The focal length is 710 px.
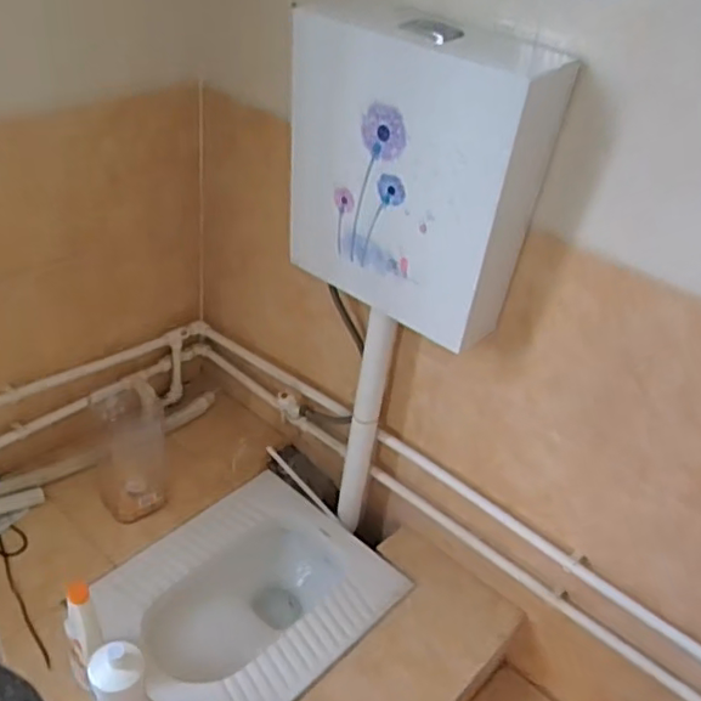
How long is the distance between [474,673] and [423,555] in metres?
0.28

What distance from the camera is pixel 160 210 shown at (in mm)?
1528

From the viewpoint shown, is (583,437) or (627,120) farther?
(583,437)

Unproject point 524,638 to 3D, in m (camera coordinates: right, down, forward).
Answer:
(0.353, 0.585, 1.439)

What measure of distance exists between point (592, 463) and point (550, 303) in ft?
0.89

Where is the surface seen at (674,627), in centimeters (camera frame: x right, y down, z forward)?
(52.2, 44.7, 115.7)

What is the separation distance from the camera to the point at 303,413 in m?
1.59

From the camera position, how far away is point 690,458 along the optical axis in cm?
105.5

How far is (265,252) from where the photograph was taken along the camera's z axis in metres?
1.64

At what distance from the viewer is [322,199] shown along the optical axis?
1166 mm

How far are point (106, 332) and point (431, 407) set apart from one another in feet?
2.40

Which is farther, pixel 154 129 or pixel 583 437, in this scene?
pixel 154 129

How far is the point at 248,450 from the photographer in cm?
164.1

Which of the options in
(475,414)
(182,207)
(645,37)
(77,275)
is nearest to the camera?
(645,37)

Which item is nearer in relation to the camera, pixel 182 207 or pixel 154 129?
pixel 154 129

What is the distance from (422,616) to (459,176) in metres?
0.82

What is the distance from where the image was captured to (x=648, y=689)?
1.29 metres

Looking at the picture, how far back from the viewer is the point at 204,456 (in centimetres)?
164.3

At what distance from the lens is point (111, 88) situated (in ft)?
4.22

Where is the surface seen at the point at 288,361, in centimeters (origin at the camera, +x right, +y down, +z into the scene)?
(-14.2, 2.6, 162.9)

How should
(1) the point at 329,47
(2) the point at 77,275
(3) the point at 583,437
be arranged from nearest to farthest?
(1) the point at 329,47 → (3) the point at 583,437 → (2) the point at 77,275

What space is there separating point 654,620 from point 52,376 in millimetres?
1228

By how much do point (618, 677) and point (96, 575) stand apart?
3.293 ft
